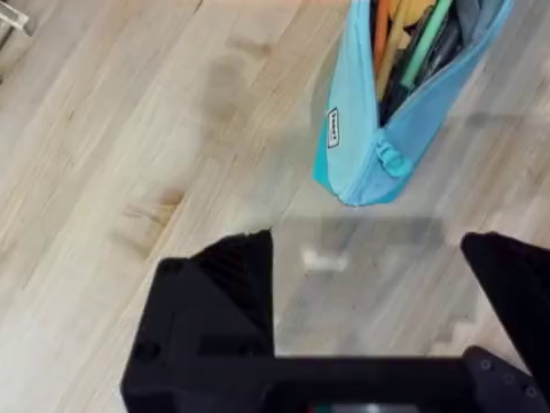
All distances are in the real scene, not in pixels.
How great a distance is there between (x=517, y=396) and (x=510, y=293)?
233 mm

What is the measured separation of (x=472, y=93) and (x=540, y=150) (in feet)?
0.254

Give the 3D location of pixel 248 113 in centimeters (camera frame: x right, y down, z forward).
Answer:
(-2.6, -9.0, 40.3)

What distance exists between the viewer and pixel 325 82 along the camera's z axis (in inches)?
15.67

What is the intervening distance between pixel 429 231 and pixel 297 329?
14.7 centimetres

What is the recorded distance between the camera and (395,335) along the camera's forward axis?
36.5cm

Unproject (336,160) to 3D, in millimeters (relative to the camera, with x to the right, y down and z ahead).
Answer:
(50, -38, 343)

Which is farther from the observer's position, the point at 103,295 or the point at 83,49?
the point at 83,49

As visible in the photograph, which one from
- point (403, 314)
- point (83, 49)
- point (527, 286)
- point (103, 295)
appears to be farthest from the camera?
point (83, 49)

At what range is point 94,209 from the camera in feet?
1.341

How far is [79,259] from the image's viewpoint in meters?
0.405

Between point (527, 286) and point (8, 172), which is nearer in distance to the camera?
point (527, 286)

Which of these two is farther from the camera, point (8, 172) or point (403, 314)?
point (8, 172)

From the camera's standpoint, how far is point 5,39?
1.443ft

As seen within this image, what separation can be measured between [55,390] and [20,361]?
0.150 feet

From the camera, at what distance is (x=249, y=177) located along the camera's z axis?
1.298 feet

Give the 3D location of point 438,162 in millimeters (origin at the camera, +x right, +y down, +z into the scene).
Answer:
(148, -40, 378)

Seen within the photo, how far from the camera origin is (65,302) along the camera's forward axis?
401mm

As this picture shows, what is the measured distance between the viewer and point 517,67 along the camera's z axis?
380 mm

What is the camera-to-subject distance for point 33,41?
17.21 inches

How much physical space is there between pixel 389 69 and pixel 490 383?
27.3 cm

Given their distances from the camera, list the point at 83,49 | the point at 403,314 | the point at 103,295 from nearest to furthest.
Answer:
1. the point at 403,314
2. the point at 103,295
3. the point at 83,49
